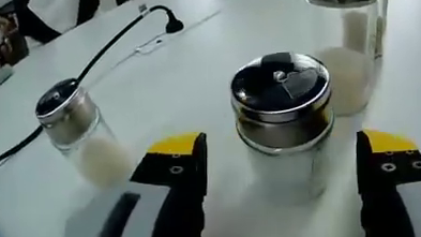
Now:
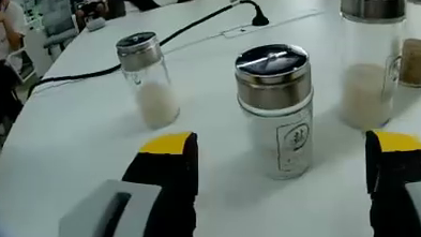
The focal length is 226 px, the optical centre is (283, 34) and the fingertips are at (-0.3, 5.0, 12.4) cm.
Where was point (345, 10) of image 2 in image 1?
out of view
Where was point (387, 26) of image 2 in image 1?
[364, 8]
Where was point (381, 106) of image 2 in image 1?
[361, 92]
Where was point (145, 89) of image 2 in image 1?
[86, 154]
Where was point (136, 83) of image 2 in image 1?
[74, 152]
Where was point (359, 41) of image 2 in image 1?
[332, 27]
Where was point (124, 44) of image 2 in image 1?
[46, 108]
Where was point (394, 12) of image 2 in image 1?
out of view
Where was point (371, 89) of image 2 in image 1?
[350, 76]
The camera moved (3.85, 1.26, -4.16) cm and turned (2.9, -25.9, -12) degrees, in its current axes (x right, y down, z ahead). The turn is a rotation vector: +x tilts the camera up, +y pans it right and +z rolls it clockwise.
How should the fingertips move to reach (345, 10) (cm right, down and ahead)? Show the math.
Same point in image 1: out of view, so can't triangulate
Depth by eye ~ 16.1 cm
Right of the camera ~ 4.6 cm
Down from the camera ~ -1.8 cm
Offset = (right, down, depth) - fingertips = (4.6, -1.8, 16.1) - (-0.3, 5.0, 12.4) = (4.9, -6.8, 3.7) cm
Between the fingers? no
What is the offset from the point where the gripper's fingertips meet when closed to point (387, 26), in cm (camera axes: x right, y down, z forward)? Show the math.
Same point in image 1: (364, 8)
Lens distortion: small
Corrected for the turn = (364, 8) rotated by (-2.9, 25.9, 12) degrees = (517, 49)
Shift in x = 517 - 387 = 130 px
Pixels from centre = 517 - 283 = 234 px
Depth = (focal length * move right - pixels from centre * move ahead) / shift = (226 * 3.85 - 234 * (-4.16)) / 130 = (870.1 - (-973.44)) / 130 = 1843.54 / 130 = 14.2 cm
Right of the camera ~ 7.1 cm
Down from the camera ~ -0.6 cm
Offset = (right, down, depth) - fingertips = (7.1, -0.6, 14.2) - (-0.3, 5.0, 12.4) = (7.4, -5.6, 1.8) cm
Between the fingers? no
